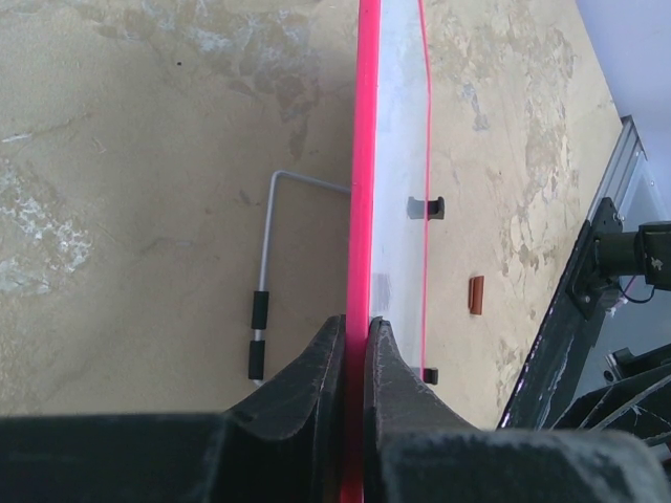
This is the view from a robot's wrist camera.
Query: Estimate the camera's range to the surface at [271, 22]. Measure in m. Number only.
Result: 0.343
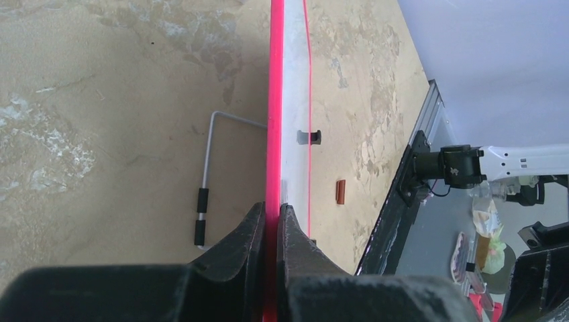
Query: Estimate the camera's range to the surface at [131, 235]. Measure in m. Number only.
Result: 0.264
